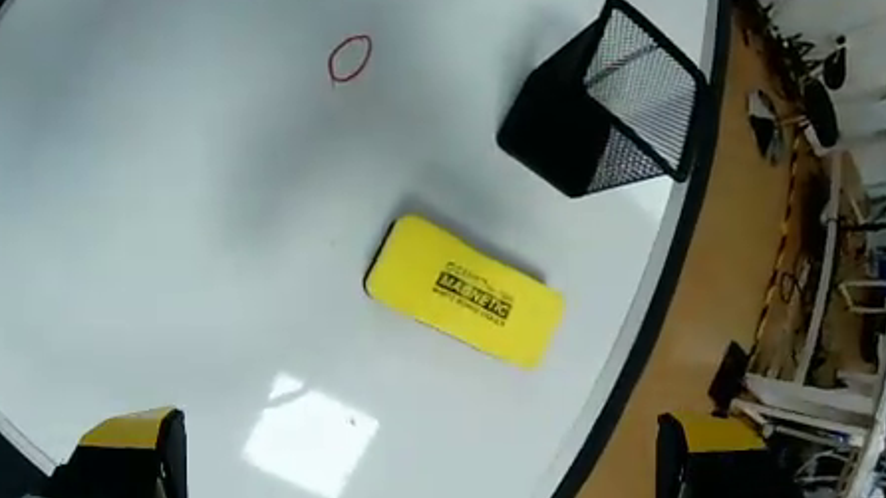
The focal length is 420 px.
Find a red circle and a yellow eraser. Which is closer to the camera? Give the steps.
Red circle: at (360, 38), depth ~ 24.4 cm
Yellow eraser: at (436, 278), depth ~ 21.9 cm
Comparison: 21.9 < 24.4
Closer to the camera: yellow eraser
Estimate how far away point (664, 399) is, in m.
1.220
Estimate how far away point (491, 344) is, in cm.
22.5
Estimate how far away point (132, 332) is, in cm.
20.0
